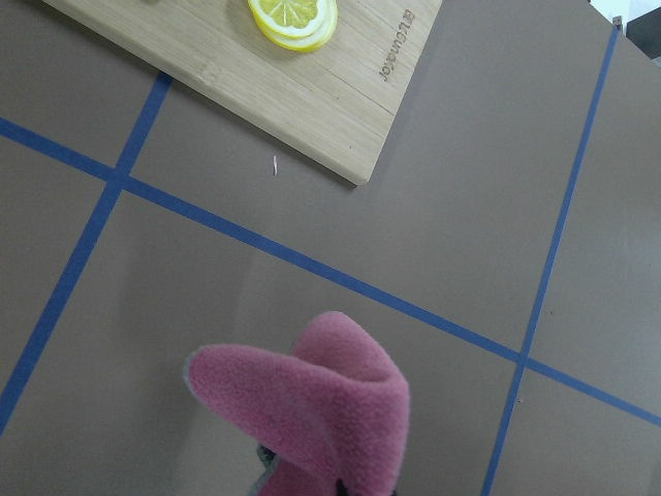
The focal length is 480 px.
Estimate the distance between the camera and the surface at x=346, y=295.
38.9 centimetres

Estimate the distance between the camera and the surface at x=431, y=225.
42.7 centimetres

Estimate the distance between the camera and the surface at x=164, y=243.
33.2 centimetres

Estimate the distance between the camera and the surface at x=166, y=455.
32.7 centimetres

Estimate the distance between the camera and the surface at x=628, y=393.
53.0 centimetres

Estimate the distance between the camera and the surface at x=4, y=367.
29.1 centimetres

